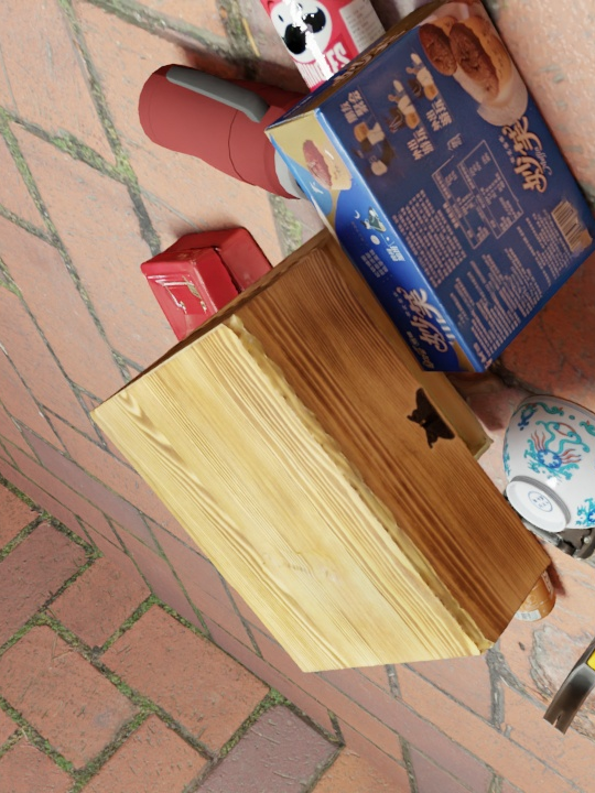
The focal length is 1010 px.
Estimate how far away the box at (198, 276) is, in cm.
114.1
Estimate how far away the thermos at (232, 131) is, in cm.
85.8
